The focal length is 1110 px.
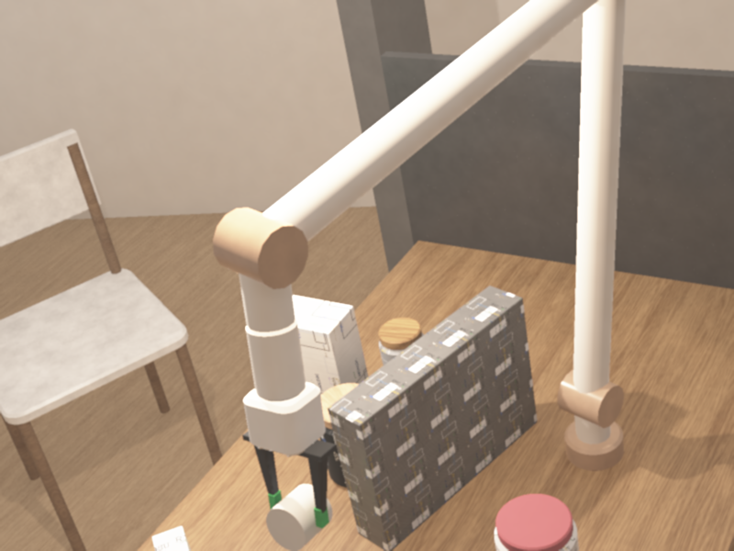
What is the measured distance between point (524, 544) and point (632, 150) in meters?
0.699

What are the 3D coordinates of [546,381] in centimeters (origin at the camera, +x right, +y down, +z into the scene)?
(25.4, 15.0, 157.4)

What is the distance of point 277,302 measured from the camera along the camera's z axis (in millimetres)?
951

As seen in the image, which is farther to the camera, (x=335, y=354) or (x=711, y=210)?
(x=711, y=210)

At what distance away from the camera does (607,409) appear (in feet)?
4.473

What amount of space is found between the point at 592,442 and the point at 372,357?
1.351 ft

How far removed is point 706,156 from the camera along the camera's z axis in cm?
158.0

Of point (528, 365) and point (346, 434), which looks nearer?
point (346, 434)

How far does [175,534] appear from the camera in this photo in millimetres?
1319

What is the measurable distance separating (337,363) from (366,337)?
0.263m

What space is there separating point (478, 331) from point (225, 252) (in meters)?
0.490

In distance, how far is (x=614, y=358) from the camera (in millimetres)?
1591

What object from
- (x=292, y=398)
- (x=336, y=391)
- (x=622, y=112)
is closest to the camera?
(x=292, y=398)

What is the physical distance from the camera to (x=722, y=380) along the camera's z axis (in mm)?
1511

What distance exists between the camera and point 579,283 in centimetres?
130.8

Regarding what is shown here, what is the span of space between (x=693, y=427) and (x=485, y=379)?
11.38 inches

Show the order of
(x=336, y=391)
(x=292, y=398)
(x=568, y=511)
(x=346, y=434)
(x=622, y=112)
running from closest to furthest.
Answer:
(x=292, y=398), (x=568, y=511), (x=346, y=434), (x=336, y=391), (x=622, y=112)

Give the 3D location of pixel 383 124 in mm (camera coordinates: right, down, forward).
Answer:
(15, -137, 1006)

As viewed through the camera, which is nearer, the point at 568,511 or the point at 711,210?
the point at 568,511

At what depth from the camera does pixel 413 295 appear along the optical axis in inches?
71.48

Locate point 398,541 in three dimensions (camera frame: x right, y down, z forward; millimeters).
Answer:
(39, 325, 1359)

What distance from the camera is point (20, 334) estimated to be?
8.650 ft

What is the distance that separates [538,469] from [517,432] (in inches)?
2.61
